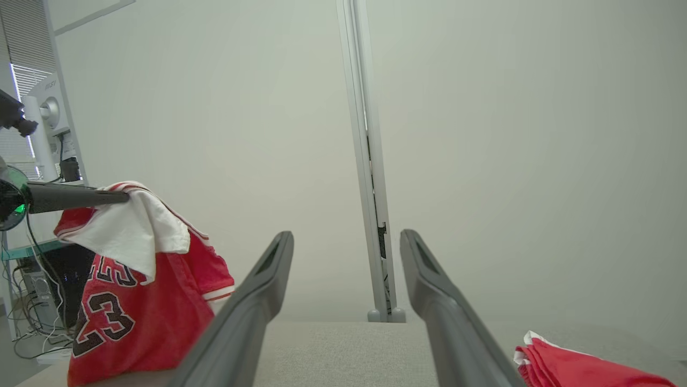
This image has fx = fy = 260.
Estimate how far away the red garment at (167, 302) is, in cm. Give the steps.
Physical size ≈ 21.5 cm
Opposite edges: (75, 327), (233, 285)
Apparent size = sqrt((233 - 75)^2 + (327 - 285)^2) = 163 px
Depth = focal length * physical size / apparent size = 260 * 21.5 / 163 = 34.3 cm
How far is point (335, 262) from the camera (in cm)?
78.6
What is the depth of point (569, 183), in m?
0.618
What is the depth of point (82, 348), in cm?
33.5
